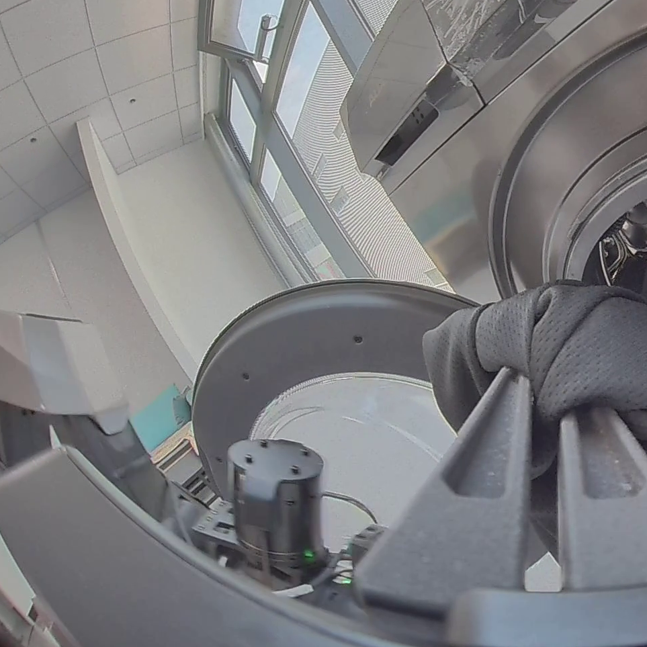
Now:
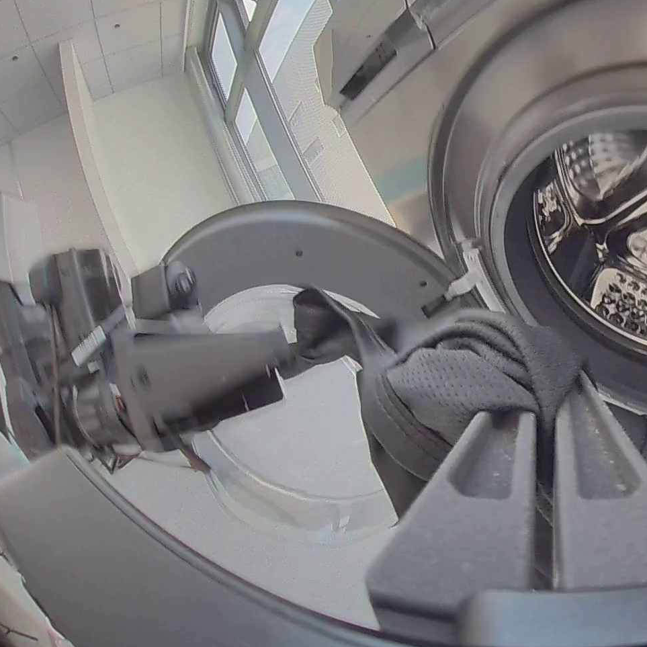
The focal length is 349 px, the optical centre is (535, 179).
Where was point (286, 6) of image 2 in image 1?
[297, 64]
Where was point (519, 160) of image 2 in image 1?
[594, 217]
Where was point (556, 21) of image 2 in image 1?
[626, 62]
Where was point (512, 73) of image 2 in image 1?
[578, 123]
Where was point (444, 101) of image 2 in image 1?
[501, 159]
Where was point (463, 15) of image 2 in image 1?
[515, 65]
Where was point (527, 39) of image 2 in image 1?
[593, 85]
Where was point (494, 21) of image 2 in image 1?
[554, 69]
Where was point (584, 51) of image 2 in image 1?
out of view
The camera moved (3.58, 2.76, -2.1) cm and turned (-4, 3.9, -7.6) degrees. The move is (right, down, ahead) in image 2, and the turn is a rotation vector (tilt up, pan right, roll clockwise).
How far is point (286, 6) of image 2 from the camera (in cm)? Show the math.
Match in image 1: (297, 64)
Lens distortion: too large to triangulate
Depth: about 167.4 cm
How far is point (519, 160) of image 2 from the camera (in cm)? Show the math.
Match in image 1: (594, 217)
Lens distortion: small
Corrected for the turn = (594, 217) rotated by (4, -3.9, 7.6) degrees = (566, 198)
Shift in x = 566 - 519 = 47 px
Pixels from centre = 566 - 535 = 31 px
Depth = (focal length * move right - pixels from centre * move ahead) / shift = (349 * 3.58 - 31 * (-2.1)) / 47 = (1249.42 - (-65.1)) / 47 = 1314.52 / 47 = 28.0 cm
